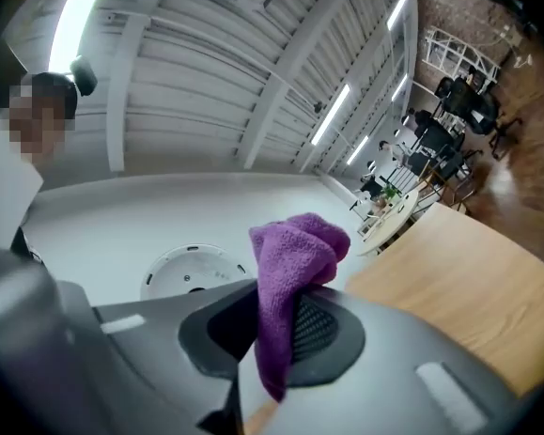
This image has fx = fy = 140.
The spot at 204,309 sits 2.7 in from the camera.
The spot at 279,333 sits 3.6 in from the camera.
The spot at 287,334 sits 3.5 in from the camera.
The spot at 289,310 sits 3.5 in from the camera.
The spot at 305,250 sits 3.5 in from the camera.
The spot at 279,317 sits 3.5 in from the camera.
